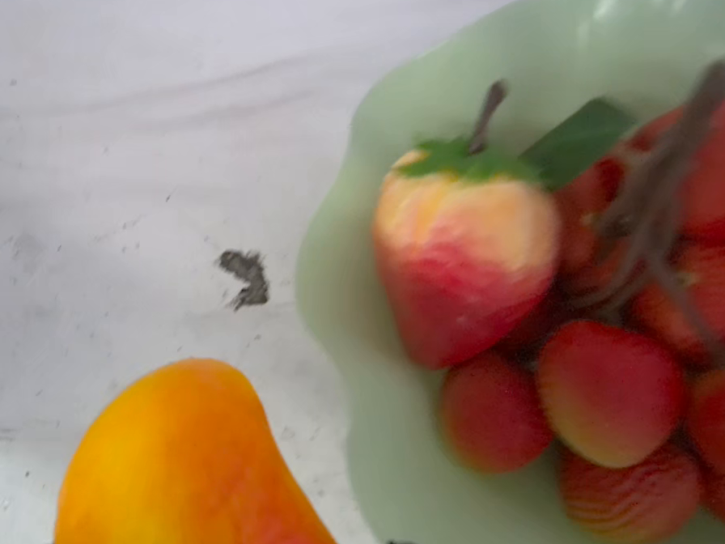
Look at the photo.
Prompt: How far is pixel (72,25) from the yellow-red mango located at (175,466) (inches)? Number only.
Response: 12.8

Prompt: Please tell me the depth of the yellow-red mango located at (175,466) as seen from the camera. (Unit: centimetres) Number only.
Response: 8.0

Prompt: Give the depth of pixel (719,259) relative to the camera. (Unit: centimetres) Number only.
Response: 18.7

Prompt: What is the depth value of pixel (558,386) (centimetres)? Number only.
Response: 18.1

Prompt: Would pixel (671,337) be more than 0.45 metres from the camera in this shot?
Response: No.

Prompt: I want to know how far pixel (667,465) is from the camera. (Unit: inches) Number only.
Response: 7.6

